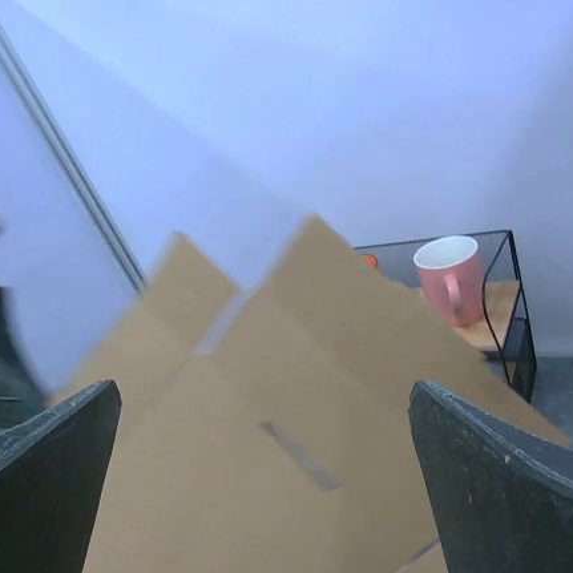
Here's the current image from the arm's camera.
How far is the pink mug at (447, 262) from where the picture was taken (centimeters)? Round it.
Close to 68 cm.
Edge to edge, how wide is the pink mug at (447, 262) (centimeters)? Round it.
Maybe 7 cm.
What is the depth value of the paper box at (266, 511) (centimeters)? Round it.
Somewhere near 34 cm.
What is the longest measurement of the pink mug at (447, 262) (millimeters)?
Somewhere around 119 mm.
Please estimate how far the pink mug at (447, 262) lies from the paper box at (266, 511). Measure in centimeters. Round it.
I'd say 46 cm.
